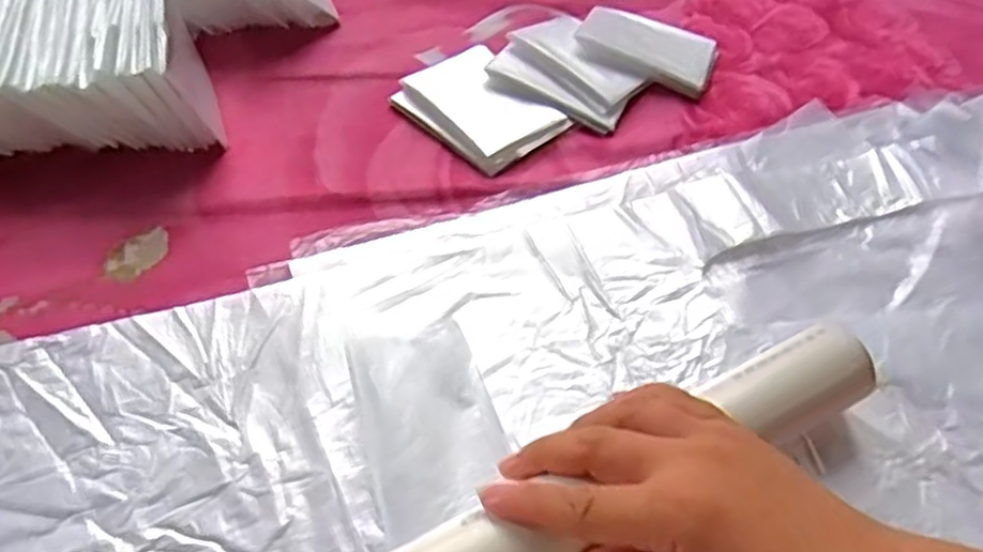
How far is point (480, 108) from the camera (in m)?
0.466
